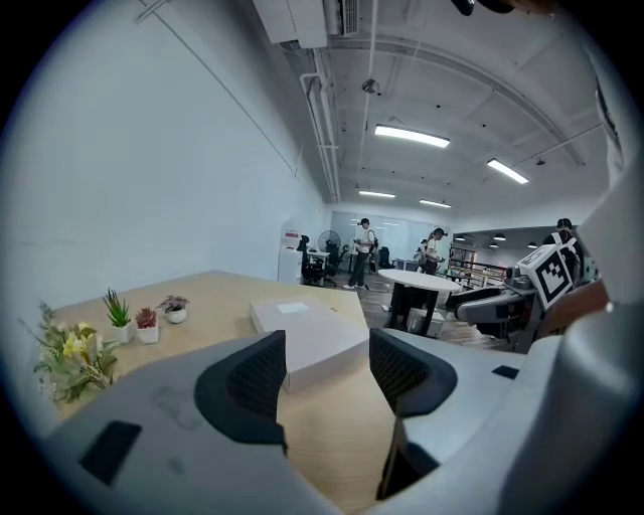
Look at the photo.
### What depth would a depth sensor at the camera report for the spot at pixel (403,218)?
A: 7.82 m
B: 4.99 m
B

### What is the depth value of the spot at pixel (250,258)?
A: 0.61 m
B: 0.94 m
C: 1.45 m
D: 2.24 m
C

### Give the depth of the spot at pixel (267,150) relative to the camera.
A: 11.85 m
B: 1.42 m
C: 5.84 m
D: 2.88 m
B

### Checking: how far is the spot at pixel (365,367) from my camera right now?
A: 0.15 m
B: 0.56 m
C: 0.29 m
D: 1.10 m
C

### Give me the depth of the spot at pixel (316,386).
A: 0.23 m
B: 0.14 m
A

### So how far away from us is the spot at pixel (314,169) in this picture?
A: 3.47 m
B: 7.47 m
A

